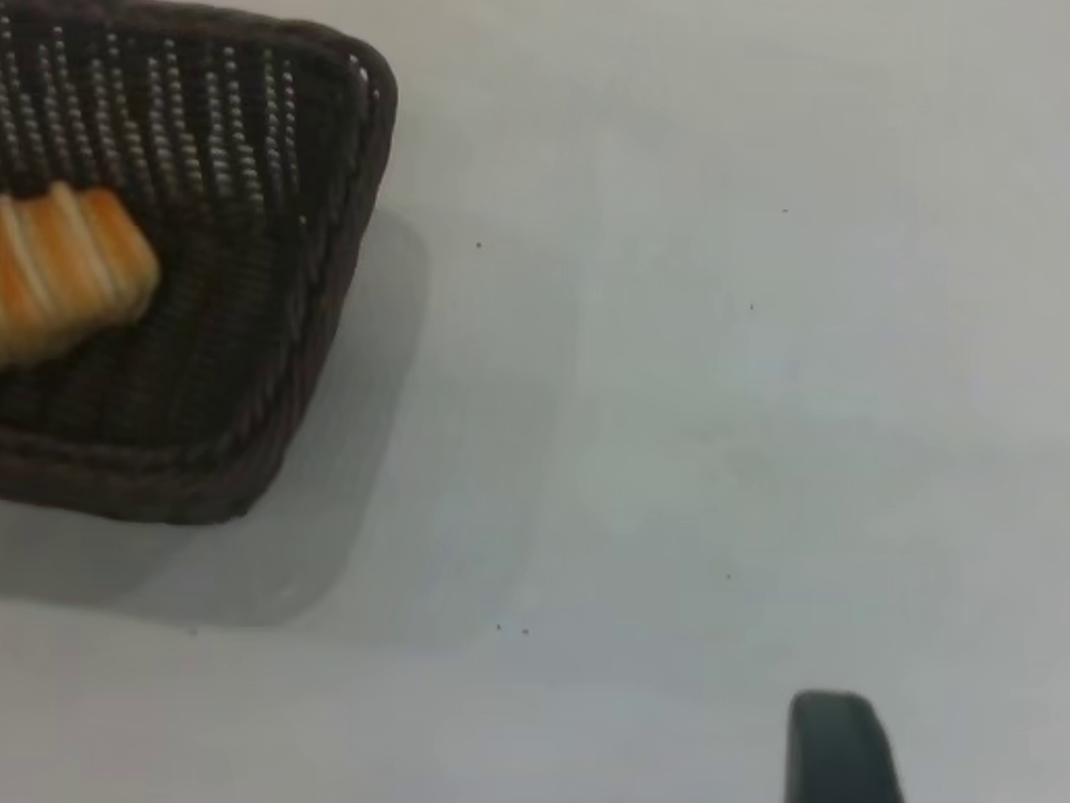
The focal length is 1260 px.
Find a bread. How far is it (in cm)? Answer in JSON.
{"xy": [42, 270], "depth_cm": 45.8}
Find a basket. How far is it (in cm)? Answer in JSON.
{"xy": [260, 376], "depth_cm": 38.8}
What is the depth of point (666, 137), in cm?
58.3
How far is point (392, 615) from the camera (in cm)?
45.5
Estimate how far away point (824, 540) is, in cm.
48.1
